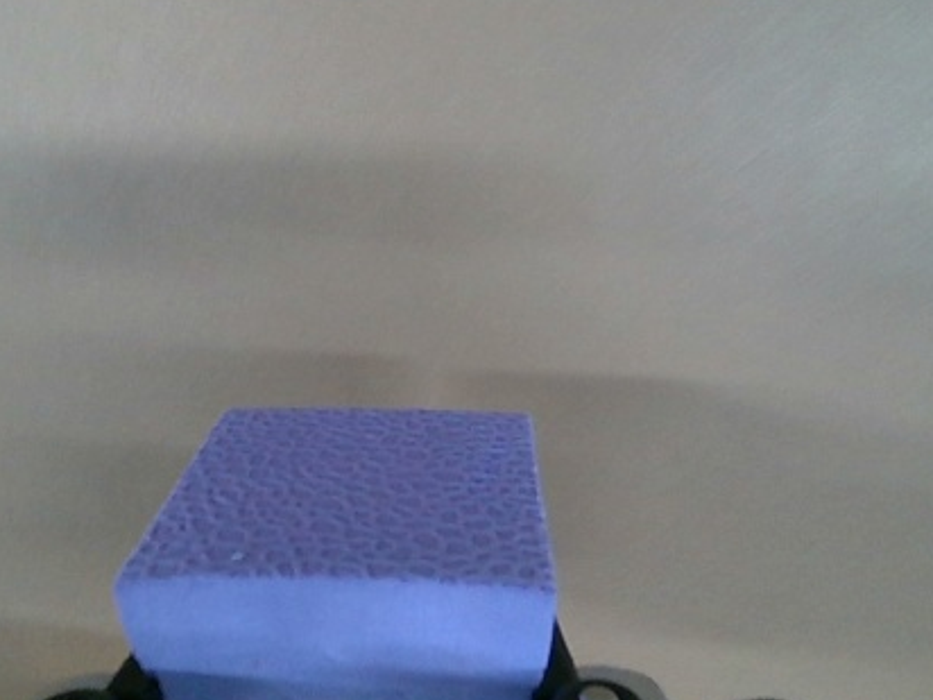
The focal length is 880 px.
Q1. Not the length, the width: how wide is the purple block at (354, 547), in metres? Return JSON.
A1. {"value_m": 0.056}

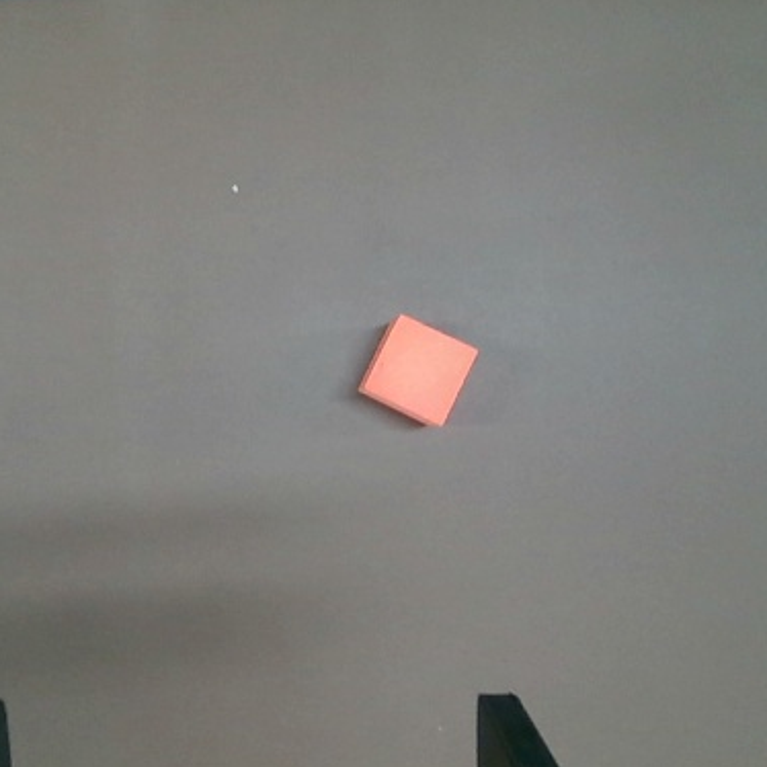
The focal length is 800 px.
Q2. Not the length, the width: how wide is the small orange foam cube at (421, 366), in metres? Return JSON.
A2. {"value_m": 0.062}

